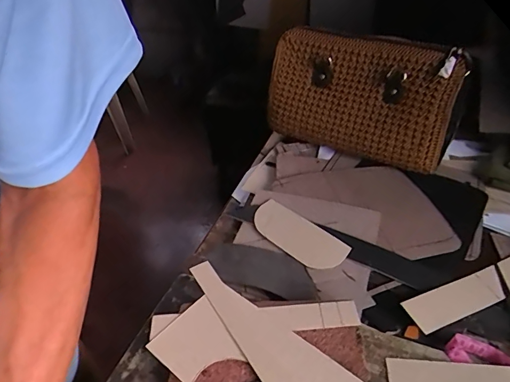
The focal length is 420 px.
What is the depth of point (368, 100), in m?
0.602
